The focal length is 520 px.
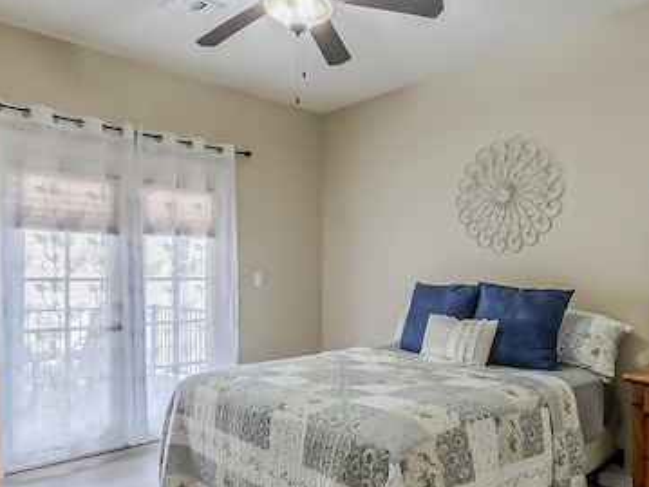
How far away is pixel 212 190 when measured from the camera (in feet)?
13.3

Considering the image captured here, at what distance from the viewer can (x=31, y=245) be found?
3.21 m

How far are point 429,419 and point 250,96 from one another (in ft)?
11.0

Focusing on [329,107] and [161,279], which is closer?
[161,279]

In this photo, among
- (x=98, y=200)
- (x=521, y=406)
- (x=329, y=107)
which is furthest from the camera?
(x=329, y=107)

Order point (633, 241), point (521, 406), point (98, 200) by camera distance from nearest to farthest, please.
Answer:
point (521, 406) < point (633, 241) < point (98, 200)

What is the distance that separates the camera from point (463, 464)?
1.75m

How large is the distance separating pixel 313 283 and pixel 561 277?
223 cm

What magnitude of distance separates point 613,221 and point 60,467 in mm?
3644

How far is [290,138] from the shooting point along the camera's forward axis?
4.69 metres

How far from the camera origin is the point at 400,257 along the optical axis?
4188 millimetres

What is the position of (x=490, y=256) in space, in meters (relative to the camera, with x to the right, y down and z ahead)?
(1.15, 0.10, 3.60)

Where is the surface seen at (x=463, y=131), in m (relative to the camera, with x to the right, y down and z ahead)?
(1.00, -0.79, 3.81)

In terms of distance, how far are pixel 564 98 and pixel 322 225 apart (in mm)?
2307

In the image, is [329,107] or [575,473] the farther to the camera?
[329,107]

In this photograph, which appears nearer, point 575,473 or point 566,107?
point 575,473

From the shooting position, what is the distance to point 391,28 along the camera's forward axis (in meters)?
3.25

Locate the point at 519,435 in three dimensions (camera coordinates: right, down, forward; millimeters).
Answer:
(785, 772, 2025)

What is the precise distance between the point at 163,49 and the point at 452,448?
3.09 m

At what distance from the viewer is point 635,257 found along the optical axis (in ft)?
9.57

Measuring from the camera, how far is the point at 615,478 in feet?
9.35

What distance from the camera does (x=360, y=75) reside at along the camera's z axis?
157 inches

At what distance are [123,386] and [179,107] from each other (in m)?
2.05
